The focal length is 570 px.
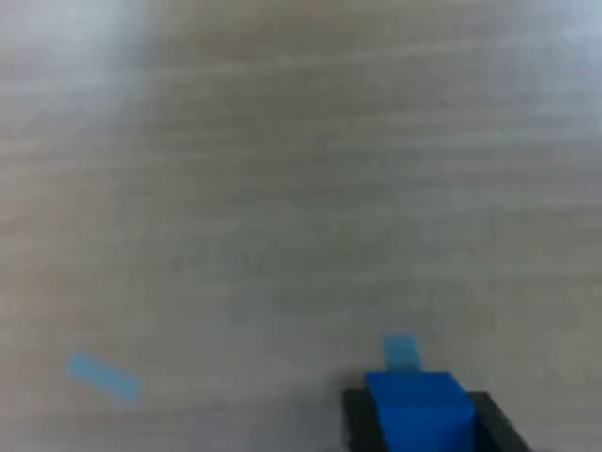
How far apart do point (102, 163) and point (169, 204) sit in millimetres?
22

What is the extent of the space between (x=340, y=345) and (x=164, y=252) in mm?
60

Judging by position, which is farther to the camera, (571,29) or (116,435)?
(116,435)

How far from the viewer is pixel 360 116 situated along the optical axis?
6.51 inches

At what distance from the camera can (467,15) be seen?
0.16m

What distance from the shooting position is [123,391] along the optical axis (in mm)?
180

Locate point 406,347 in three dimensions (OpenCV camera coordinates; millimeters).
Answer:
(33, 37, 177)

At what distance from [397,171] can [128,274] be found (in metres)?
0.09

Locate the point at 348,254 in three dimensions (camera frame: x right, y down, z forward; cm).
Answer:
(1.5, 0.8, 17.2)

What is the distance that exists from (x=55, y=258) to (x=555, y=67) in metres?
0.15

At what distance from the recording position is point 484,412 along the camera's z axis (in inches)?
5.64

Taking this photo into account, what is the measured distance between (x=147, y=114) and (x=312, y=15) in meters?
0.05

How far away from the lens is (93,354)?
178 millimetres

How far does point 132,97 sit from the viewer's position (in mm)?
165

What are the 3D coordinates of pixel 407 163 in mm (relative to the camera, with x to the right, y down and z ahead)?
(31, -19, 168)

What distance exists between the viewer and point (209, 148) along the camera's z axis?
0.17 meters

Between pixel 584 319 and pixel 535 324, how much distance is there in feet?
0.05

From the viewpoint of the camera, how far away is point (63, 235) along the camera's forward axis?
0.17 metres

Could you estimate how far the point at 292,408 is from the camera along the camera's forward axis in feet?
0.59
